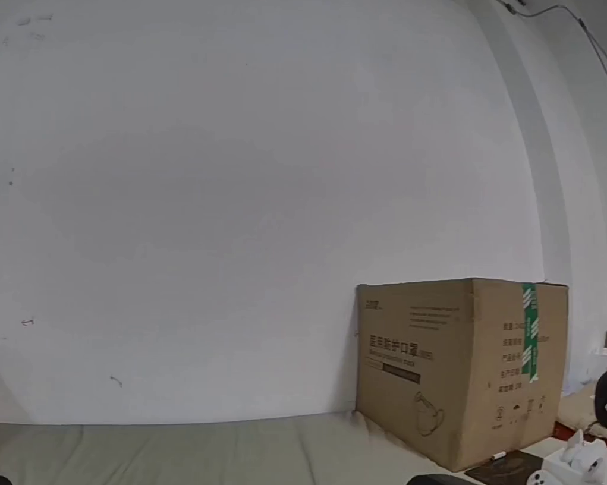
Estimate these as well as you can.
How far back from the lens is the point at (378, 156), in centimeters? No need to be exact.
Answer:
Approximately 152 centimeters
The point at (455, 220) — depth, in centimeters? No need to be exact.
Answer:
Approximately 163 centimeters
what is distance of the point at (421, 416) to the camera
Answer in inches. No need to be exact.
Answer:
Approximately 35 inches
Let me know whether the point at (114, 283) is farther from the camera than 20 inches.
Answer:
Yep
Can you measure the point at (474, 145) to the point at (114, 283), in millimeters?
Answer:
Approximately 1944 millimeters
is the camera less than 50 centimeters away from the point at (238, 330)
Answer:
Nope
